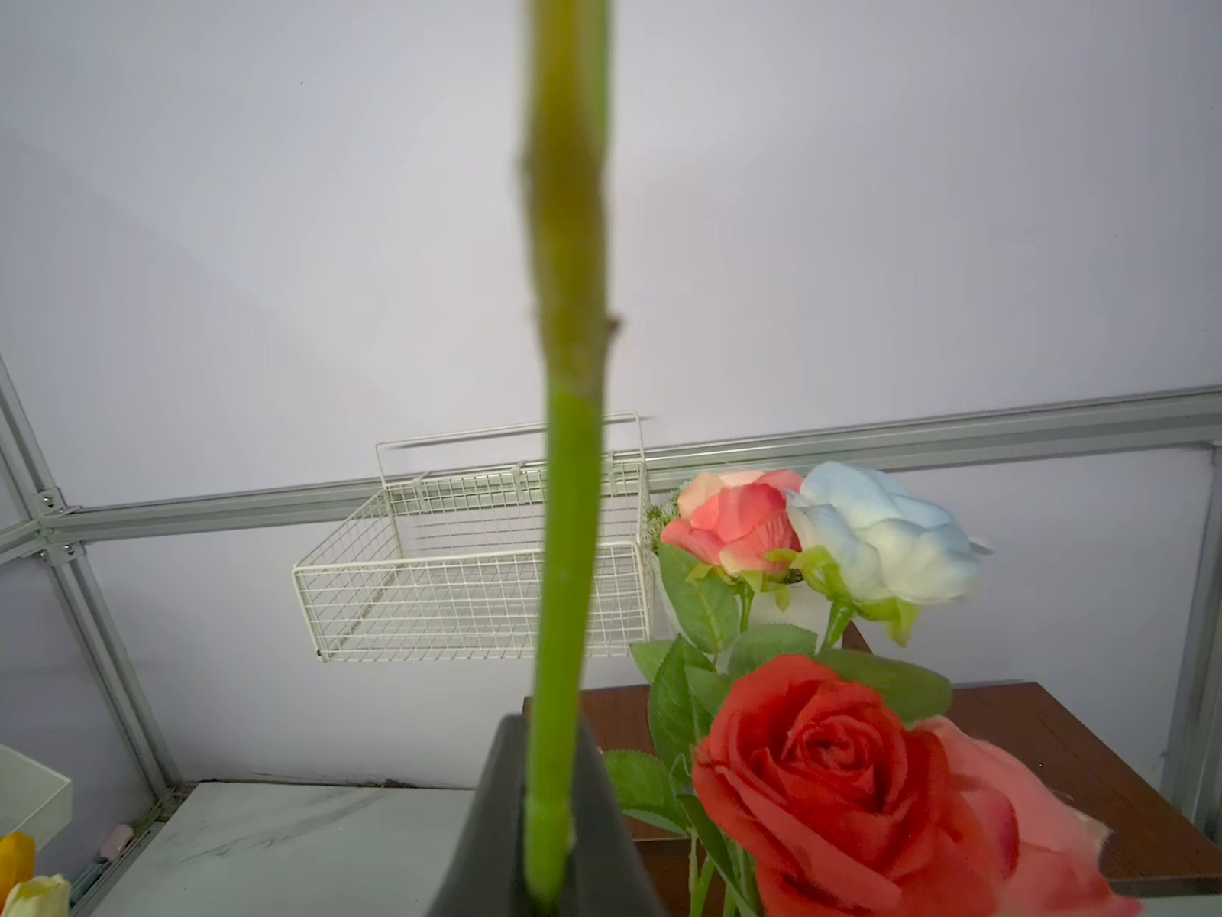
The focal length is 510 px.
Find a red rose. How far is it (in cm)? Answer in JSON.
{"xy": [829, 788], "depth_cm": 15.7}
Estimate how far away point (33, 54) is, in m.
0.495
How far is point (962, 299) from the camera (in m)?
0.395
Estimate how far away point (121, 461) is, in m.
0.619
